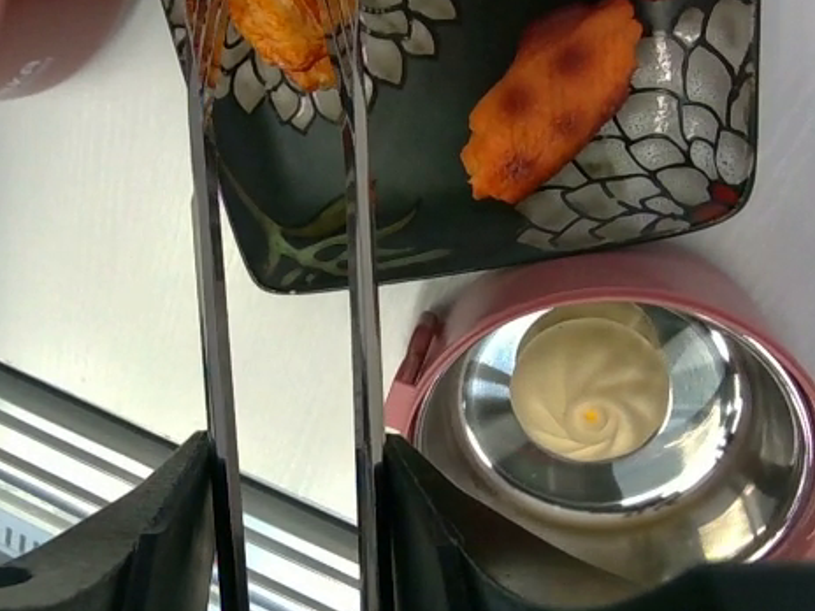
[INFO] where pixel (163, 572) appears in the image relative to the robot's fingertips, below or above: below
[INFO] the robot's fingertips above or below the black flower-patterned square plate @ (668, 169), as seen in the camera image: below
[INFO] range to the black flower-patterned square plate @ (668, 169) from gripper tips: 18 centimeters
